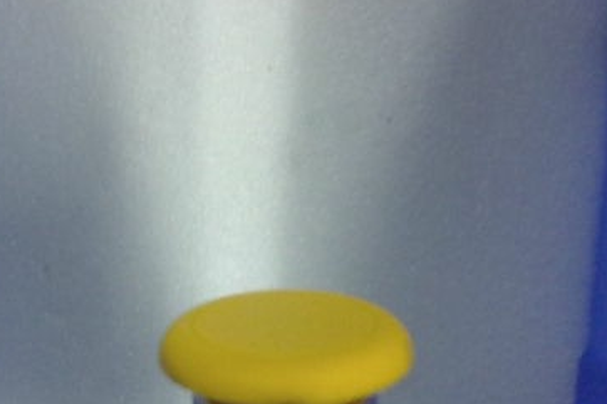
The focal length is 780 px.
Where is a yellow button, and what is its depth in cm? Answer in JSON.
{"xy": [270, 354], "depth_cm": 12.5}
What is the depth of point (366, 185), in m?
0.20
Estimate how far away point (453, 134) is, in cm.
19.4
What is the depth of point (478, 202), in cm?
19.6
